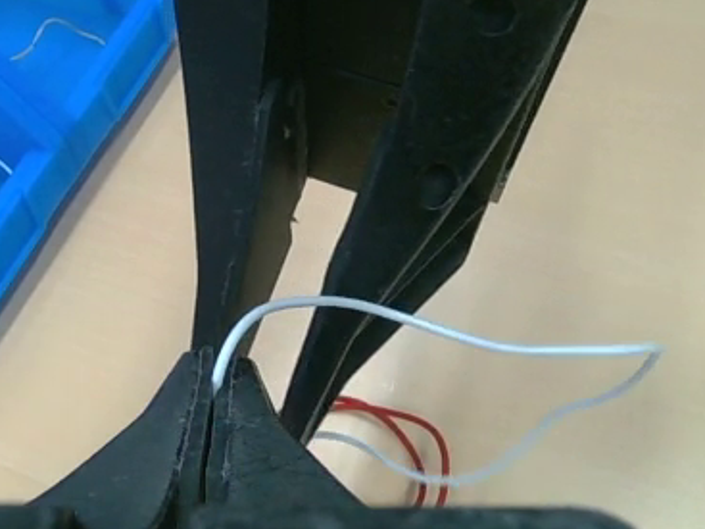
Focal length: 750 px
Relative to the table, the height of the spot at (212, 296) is 8.6 inches.
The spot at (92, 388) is 0.0 inches above the table.
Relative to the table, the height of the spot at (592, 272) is 0.0 inches.
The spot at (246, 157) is 9.7 inches above the table.
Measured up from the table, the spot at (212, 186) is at 9.4 inches.
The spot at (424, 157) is 10.0 inches above the table.
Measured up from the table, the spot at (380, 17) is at 10.4 inches.
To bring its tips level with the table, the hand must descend 8.9 inches.
